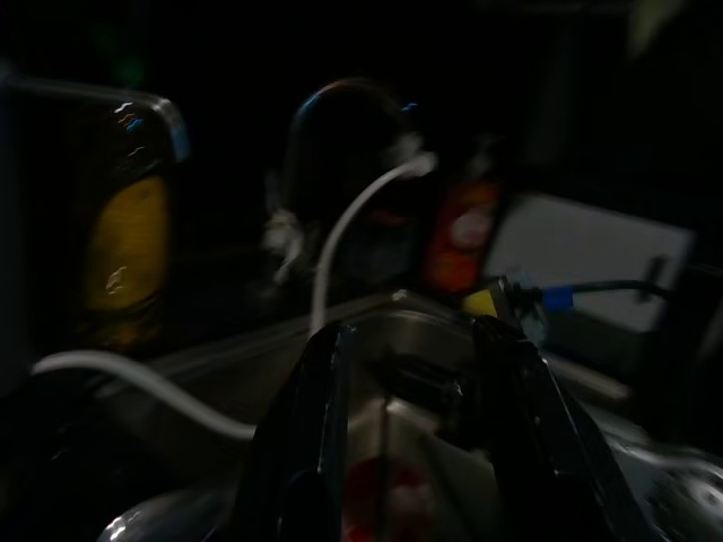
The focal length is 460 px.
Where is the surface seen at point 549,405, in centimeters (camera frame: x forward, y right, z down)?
(7.4, 3.0, 2.2)

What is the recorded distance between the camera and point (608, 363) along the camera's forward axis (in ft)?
2.154

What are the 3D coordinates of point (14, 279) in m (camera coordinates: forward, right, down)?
(0.322, -0.251, 0.007)

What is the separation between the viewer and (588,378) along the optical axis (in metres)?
0.651

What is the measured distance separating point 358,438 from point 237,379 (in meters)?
0.224

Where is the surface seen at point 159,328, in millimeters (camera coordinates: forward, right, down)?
(491, -223, 63)

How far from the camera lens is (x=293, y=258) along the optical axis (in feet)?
1.891

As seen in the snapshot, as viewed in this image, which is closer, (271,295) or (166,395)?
(166,395)

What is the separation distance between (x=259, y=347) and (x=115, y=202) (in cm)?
23.3

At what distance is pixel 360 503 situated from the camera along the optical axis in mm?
580

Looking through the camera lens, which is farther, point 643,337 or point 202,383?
point 643,337

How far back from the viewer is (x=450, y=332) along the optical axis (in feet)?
2.438

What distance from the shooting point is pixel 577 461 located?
6.5cm

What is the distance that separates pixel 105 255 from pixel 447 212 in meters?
0.536

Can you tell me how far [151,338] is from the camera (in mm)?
475

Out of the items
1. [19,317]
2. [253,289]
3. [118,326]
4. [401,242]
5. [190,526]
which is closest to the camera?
[190,526]

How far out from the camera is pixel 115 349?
1.472ft

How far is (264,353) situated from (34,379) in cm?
24.6

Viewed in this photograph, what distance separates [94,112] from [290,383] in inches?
15.45

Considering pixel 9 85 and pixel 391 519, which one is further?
pixel 391 519

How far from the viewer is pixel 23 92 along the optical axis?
310mm

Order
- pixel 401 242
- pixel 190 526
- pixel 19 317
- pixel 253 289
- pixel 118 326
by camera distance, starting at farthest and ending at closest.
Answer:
1. pixel 401 242
2. pixel 253 289
3. pixel 118 326
4. pixel 19 317
5. pixel 190 526
